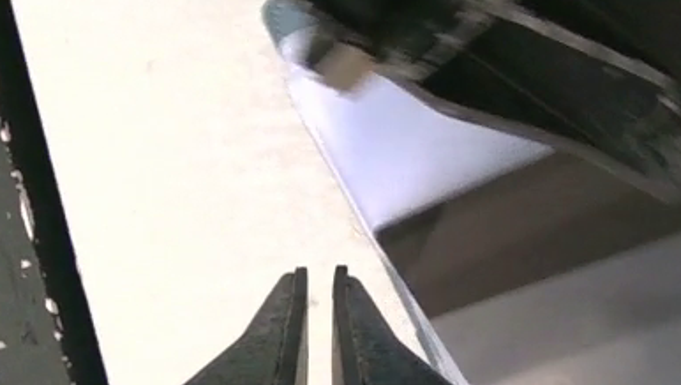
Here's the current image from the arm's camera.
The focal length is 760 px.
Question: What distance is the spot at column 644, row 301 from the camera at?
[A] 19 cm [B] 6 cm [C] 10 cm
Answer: A

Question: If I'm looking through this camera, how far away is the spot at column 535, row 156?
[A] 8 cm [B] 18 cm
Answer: B

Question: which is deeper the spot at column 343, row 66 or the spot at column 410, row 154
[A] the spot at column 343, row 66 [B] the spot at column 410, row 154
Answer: B

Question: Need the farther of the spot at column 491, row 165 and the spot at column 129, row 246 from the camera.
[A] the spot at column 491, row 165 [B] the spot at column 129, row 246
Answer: B

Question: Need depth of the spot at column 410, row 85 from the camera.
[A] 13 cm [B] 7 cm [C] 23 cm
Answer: A

